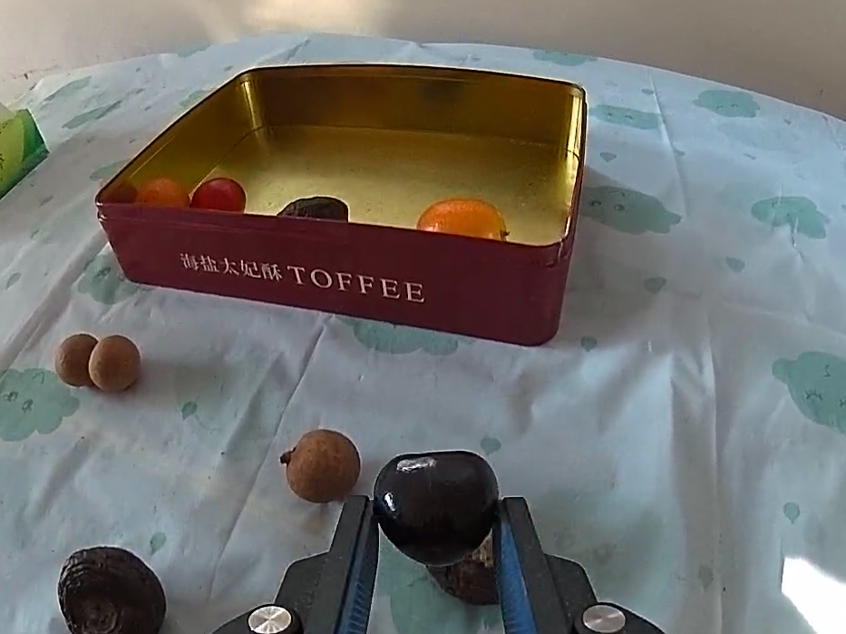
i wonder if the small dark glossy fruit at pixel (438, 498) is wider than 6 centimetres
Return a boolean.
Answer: False
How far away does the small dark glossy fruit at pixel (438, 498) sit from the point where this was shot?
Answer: 11.2 centimetres.
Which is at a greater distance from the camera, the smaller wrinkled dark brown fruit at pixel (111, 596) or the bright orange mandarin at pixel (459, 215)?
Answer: The bright orange mandarin.
